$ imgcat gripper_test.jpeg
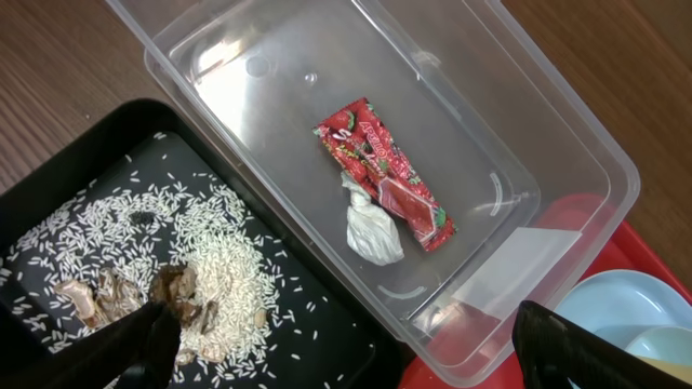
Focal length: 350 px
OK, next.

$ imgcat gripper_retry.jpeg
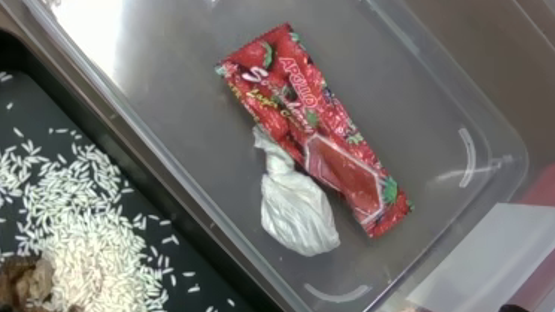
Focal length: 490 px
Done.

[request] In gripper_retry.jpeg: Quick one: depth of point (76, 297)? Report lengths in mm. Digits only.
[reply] 254
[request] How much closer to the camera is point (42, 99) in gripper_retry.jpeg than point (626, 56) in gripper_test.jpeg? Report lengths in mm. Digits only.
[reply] 98
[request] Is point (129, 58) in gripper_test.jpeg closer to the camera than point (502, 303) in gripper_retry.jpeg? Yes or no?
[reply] no
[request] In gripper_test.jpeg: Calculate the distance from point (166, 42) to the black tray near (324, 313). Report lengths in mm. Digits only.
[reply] 252
